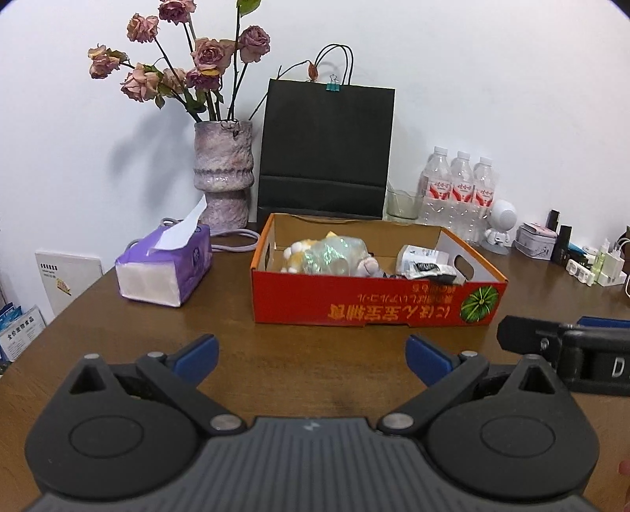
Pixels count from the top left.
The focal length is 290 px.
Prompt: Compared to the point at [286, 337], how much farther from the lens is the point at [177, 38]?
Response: It's 19.3 centimeters deeper.

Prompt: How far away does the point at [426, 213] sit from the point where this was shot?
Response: I'd say 64.1 centimeters.

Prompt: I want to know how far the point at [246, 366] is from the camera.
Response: The depth is 27.4 centimeters.

